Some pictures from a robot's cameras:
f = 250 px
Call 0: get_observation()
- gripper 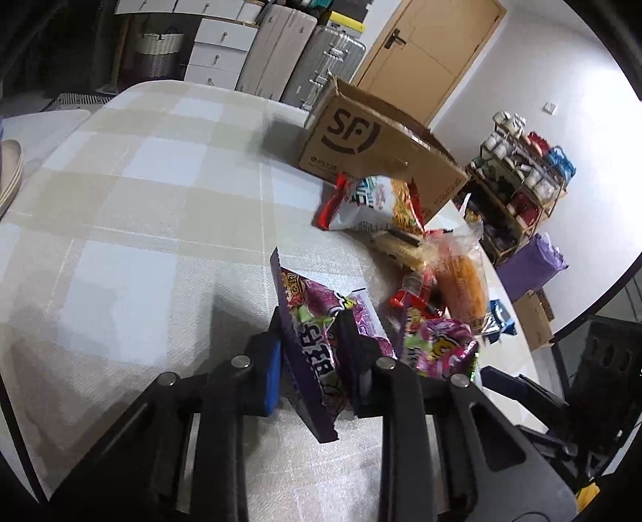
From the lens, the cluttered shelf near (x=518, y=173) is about 124 cm away.
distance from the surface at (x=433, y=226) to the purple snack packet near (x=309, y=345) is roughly 34 cm
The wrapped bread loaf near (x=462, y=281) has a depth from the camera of 18 cm.
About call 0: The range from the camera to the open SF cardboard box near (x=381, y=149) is 26 cm.
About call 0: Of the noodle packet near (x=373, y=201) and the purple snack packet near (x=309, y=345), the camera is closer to the purple snack packet.
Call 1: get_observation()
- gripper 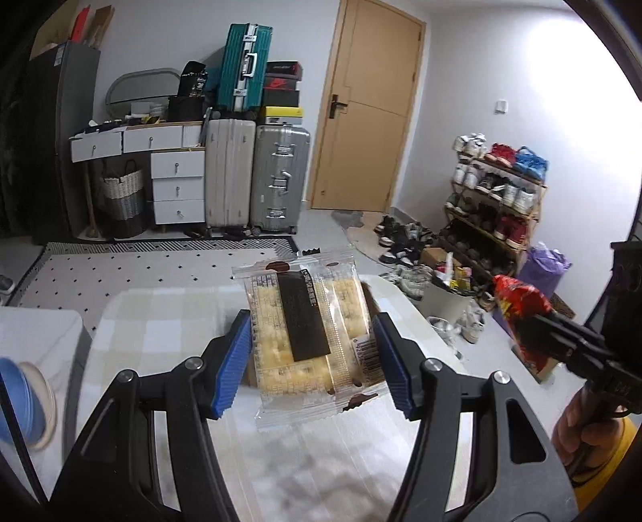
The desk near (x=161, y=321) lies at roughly 47 cm from the camera.
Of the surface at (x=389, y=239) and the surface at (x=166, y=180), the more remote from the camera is the surface at (x=389, y=239).
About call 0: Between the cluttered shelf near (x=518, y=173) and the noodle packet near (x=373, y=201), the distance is 180 cm.
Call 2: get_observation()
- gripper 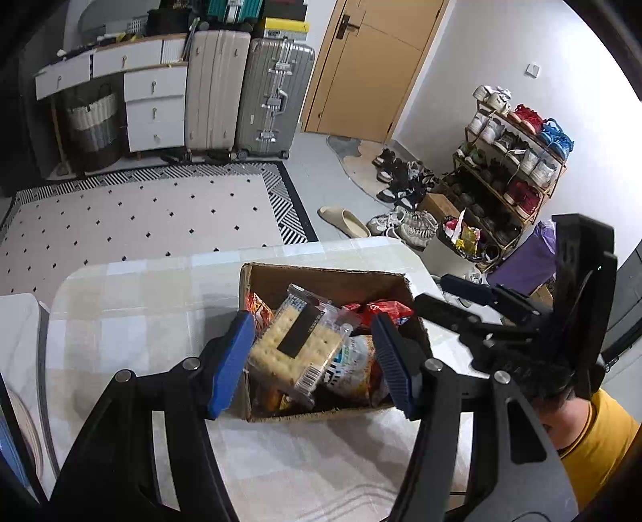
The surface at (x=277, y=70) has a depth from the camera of 111 cm.
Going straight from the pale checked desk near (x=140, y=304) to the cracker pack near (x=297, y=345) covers 27 cm.
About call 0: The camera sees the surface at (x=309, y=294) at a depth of 11 cm.
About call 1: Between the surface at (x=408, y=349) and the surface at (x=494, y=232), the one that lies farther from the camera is the surface at (x=494, y=232).
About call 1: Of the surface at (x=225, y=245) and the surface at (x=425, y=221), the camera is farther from the surface at (x=425, y=221).
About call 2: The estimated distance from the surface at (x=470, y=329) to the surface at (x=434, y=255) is 103 cm.
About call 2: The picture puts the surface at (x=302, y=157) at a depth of 176 cm.
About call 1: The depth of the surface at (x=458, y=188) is 189 cm.
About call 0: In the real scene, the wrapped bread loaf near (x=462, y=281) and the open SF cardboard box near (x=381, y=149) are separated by 17 cm, point to point.
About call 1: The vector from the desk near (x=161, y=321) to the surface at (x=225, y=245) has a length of 128 cm.
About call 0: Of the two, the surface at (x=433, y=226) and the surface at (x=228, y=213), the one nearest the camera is the surface at (x=228, y=213).
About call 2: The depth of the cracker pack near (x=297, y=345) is 22 cm.
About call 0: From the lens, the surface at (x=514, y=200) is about 134 cm away.
